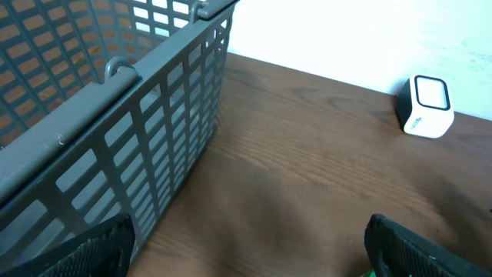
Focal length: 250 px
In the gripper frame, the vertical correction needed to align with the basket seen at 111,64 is 5 cm up.
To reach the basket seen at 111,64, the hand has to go left.
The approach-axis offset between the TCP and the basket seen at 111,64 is 6 cm.
